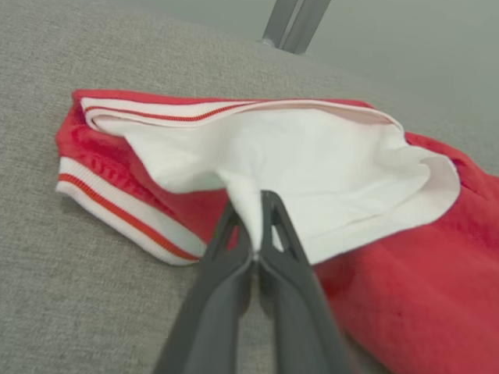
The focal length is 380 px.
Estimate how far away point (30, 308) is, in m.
0.12
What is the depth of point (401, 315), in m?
0.13
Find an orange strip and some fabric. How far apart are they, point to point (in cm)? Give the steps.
Orange strip: at (67, 177), depth: about 14.4 cm
Fabric: at (365, 187), depth: about 15.1 cm
Difference in the image plane: about 11.5 cm
Depth difference = 15.1 - 14.4 = 0.7 cm
Distance = sqrt(difference in the image plane^2 + depth difference^2) = sqrt(11.5^2 + 0.7^2) = 11.5 cm
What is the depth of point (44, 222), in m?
0.14
